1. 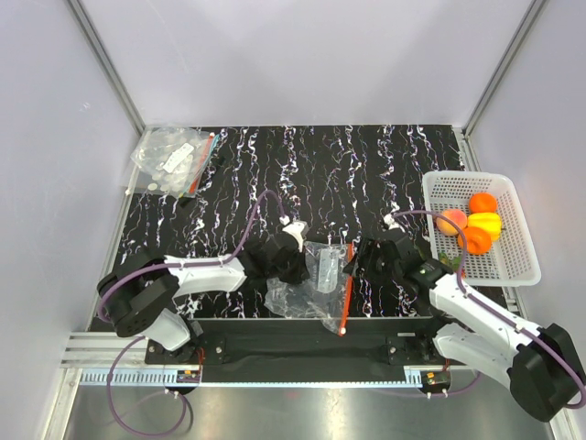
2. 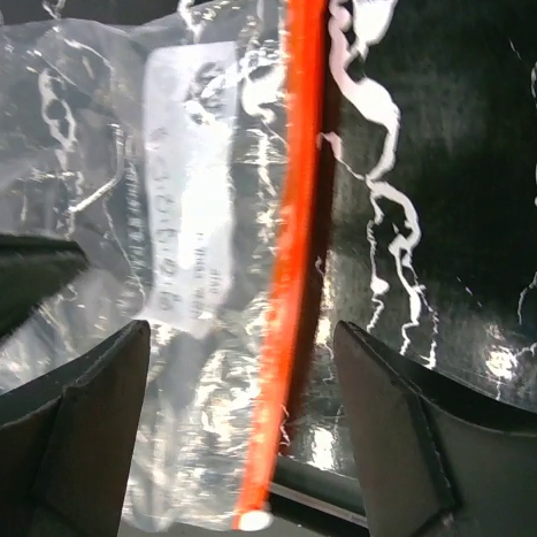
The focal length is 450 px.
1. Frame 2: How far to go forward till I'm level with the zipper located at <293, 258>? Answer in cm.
In the gripper's forward direction, the gap from the tips to the zipper located at <293, 258> measures 4.5 centimeters.
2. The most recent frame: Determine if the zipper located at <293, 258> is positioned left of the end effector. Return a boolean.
false
